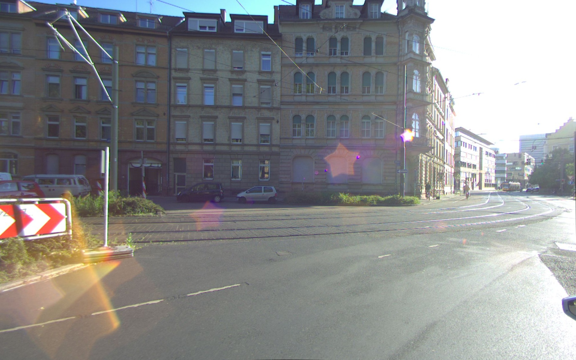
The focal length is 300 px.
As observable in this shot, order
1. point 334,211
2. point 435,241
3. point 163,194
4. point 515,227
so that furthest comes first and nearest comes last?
point 163,194 > point 334,211 > point 515,227 > point 435,241

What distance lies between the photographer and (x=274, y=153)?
29.8 m

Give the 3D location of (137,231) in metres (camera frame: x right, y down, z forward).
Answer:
(-4.02, 1.24, 7.79)

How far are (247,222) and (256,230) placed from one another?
5.11 feet

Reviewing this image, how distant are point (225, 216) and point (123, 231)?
3.97m

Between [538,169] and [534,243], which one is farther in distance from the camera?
[538,169]

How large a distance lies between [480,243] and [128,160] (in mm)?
30014

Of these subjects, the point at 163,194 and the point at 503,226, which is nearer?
the point at 503,226

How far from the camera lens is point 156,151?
2892 centimetres

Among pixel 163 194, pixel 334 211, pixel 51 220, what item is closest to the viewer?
pixel 51 220

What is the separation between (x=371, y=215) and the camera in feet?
42.4

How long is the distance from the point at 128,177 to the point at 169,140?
5516 millimetres

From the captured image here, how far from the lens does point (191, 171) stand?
96.3ft

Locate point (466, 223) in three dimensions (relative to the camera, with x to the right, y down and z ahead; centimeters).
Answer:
(679, 152, 1137)

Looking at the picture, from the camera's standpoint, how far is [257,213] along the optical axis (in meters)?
12.6

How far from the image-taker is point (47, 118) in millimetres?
27790

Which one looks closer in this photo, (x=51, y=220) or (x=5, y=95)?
(x=51, y=220)

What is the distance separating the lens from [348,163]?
2944 cm

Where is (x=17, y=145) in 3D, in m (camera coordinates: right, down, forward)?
(-24.82, -3.25, 26.90)

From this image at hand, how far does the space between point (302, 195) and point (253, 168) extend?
8055 millimetres

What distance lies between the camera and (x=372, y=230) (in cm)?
865

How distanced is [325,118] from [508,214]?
18.3 metres

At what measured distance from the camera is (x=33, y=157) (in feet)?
89.0
